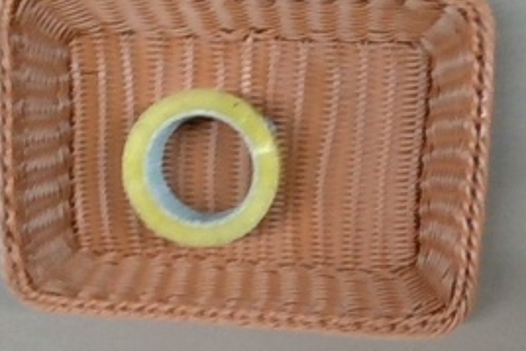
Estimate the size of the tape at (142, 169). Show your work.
Real span ≈ 11.5 cm
Edges: (122, 168), (281, 168)
Span in pixels = 281 - 122 = 159 px
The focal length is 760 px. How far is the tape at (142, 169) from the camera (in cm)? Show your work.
Depth = focal length * real span / span in pixels = 760 * 11.5 / 159 = 55.0 cm
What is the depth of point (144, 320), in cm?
62.0
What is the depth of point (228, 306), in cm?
55.8
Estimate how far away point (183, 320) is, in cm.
55.8
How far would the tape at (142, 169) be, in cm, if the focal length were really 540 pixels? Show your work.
Depth = focal length * real span / span in pixels = 540 * 11.5 / 159 = 39.1 cm
